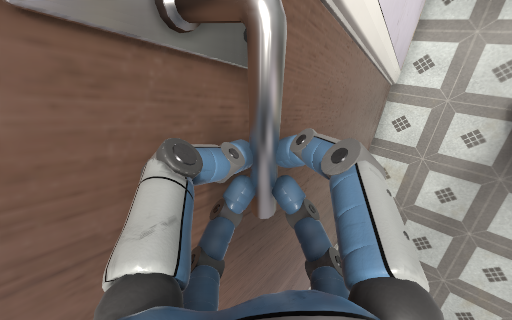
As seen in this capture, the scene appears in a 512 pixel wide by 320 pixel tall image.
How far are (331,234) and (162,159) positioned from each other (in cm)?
92.4

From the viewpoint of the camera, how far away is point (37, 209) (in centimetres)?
9.4

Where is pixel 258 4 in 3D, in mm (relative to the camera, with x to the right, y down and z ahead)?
(1, -54, 78)

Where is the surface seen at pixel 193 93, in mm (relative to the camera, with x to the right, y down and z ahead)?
(-39, -41, 138)

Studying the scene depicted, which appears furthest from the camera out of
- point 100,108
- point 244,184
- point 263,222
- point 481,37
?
point 481,37

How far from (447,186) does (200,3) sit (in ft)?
3.59

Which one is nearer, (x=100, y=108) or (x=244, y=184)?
(x=100, y=108)

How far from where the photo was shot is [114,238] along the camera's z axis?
126mm

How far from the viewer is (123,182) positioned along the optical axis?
12.0cm

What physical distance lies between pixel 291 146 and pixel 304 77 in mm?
180

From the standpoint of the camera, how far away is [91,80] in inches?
3.72

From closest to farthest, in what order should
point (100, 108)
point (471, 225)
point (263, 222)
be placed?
point (100, 108) < point (263, 222) < point (471, 225)

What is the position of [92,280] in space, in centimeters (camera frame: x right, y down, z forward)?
(-9.0, 6.7, 12.4)

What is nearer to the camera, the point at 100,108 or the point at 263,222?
the point at 100,108

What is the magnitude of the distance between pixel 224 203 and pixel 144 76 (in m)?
0.08

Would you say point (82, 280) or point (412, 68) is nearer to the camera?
point (82, 280)

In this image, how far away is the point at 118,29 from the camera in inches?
3.63

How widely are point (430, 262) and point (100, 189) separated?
4.011 ft

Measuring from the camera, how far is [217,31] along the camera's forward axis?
13.2 cm

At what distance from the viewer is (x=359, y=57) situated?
407 mm

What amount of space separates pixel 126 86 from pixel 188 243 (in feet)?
0.29

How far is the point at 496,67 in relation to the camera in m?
0.74

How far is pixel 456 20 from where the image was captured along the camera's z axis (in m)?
0.77
